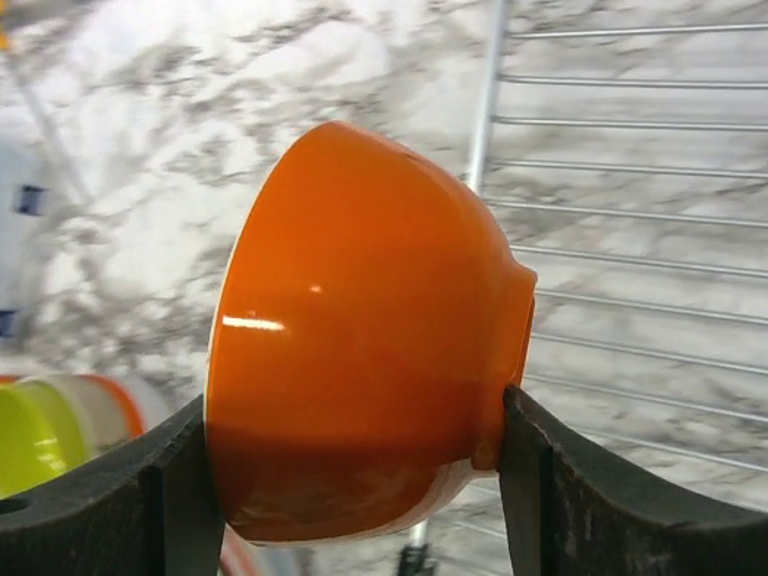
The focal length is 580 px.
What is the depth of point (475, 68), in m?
0.382
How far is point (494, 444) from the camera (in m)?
0.134
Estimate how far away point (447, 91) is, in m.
0.389
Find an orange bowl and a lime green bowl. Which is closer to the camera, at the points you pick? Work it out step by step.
Orange bowl: at (373, 321), depth ≈ 11.5 cm
Lime green bowl: at (31, 441), depth ≈ 43.3 cm
Compare the depths: 11.5 < 43.3
Closer to the camera: orange bowl
